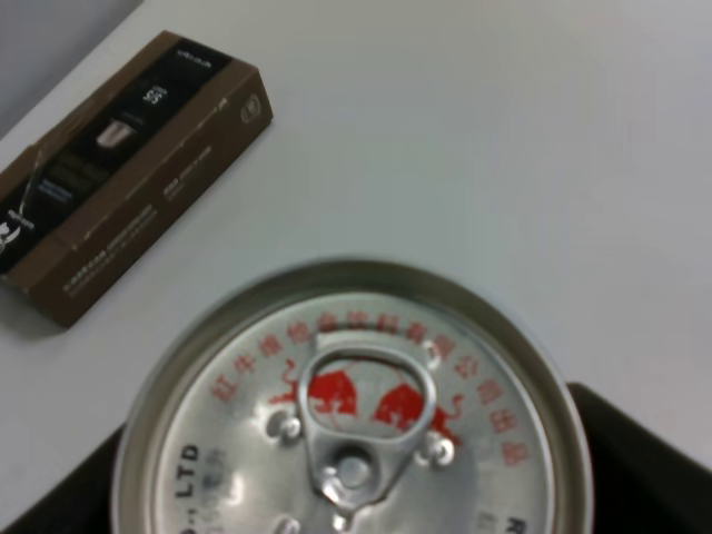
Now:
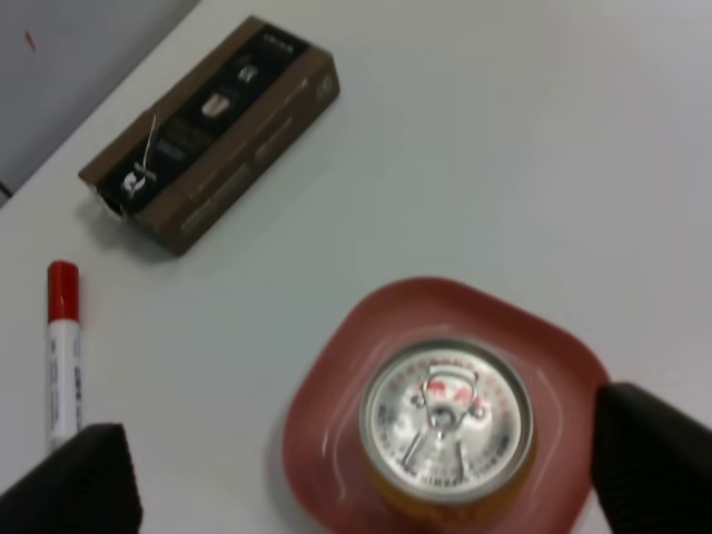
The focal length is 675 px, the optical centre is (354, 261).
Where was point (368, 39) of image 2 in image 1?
[298, 59]
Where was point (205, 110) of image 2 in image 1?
[100, 141]
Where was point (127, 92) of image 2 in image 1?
[23, 129]
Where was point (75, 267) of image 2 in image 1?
out of view
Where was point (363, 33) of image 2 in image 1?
[291, 53]
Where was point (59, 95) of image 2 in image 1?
out of view
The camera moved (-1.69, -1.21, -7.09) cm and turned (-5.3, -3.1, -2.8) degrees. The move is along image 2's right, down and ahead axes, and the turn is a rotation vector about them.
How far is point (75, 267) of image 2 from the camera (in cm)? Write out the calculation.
In image 1: out of view, so can't triangulate
Depth ≈ 45.0 cm
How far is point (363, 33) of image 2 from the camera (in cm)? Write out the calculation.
In image 1: (291, 53)
Lens distortion: small
With the camera's turn undone = (291, 53) rotated by (5.3, 3.1, 2.8) degrees = (338, -19)
Disparity in y = -19 - 33 = -52 px
Pixels from centre = -19 - 261 = -280 px
Depth = (focal length * move down - pixels from centre * move ahead) / disparity = (675 * (-1.21) - (-280) * (-7.09)) / (-52) = (-816.75 - 1985.2) / (-52) = -2801.95 / (-52) = 53.9 cm
